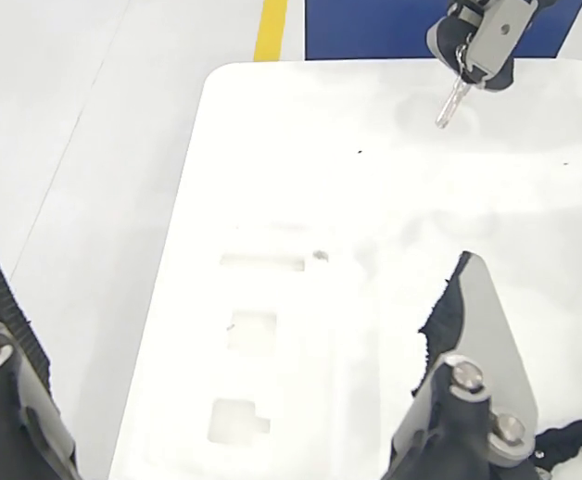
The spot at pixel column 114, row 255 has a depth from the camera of 1.24 m.
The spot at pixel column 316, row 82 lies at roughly 0.70 m from the camera.
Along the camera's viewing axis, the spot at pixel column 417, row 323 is 0.50 m out.
